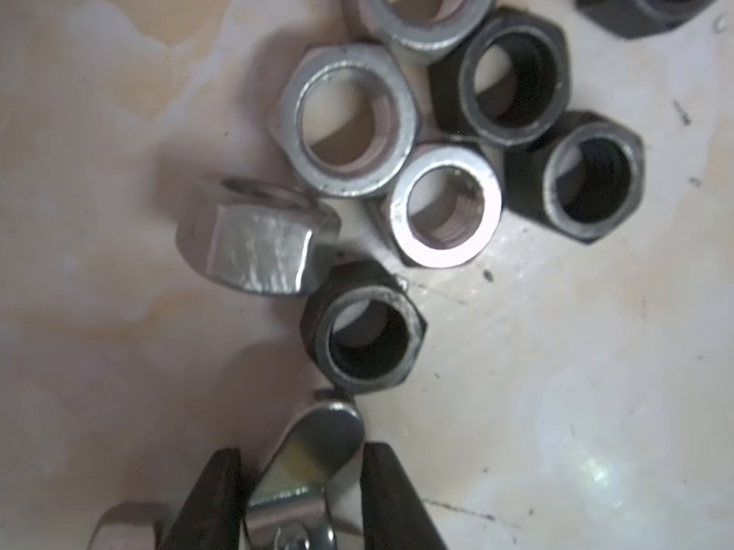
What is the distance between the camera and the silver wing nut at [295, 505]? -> approx. 8.9 centimetres
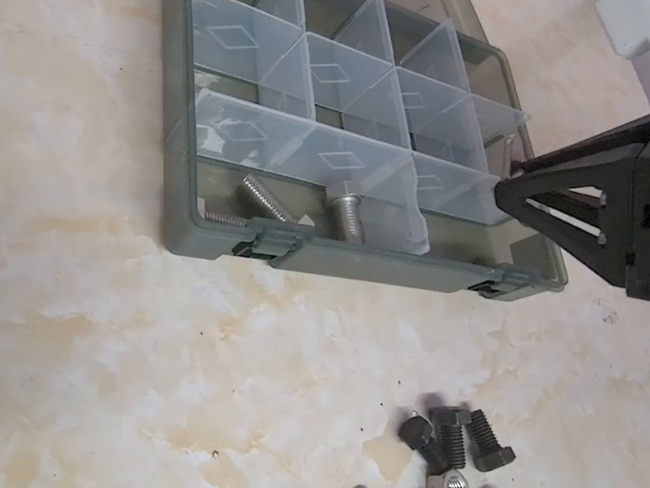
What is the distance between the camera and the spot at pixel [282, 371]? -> approx. 31.5 centimetres
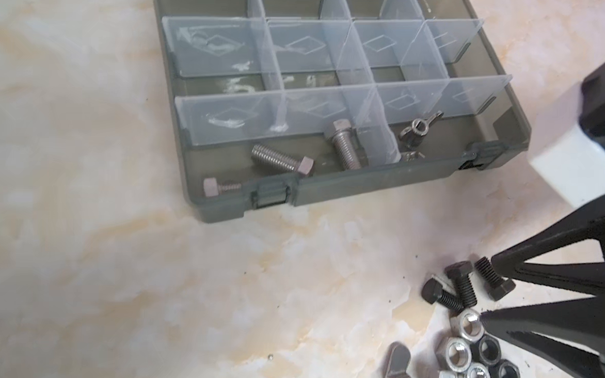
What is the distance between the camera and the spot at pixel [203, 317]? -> approx. 24.5 centimetres
